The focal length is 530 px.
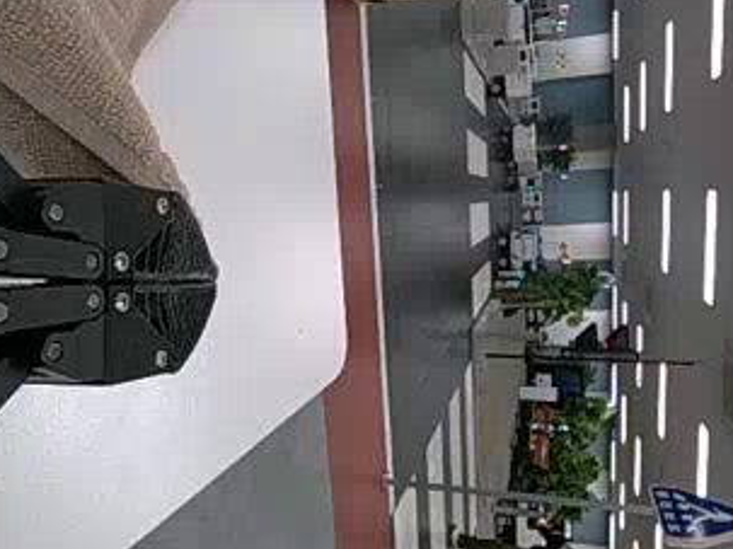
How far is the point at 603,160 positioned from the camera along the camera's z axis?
12011 millimetres

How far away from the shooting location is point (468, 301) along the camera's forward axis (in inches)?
251.96

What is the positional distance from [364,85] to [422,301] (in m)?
1.91

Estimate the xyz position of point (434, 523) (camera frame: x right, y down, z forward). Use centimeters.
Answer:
(57.9, 212.4, 441.9)

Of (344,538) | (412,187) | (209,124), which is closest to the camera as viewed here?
(209,124)

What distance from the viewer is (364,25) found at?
10.118ft

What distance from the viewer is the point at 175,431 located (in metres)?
0.34

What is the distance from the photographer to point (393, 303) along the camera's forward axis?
12.035 ft

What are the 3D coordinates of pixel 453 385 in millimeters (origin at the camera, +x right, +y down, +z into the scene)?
(914, 1164, 5451)

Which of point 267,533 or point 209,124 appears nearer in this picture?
point 209,124

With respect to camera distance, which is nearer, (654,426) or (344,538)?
(344,538)

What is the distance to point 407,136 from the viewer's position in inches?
159.04

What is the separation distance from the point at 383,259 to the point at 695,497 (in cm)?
224.7

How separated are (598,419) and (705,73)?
8443mm

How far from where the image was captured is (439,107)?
5077mm

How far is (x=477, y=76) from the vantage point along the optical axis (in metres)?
7.58

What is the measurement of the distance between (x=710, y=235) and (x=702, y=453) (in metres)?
2.52

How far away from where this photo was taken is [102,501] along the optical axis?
0.962 feet

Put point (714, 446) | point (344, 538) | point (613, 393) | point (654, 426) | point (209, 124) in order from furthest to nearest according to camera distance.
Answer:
point (613, 393) → point (654, 426) → point (714, 446) → point (344, 538) → point (209, 124)

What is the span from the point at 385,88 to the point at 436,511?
3.47m

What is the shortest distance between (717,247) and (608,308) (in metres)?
7.42

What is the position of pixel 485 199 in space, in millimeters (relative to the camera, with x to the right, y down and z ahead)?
(1803, -1137, 7907)

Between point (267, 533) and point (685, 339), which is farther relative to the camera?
point (685, 339)
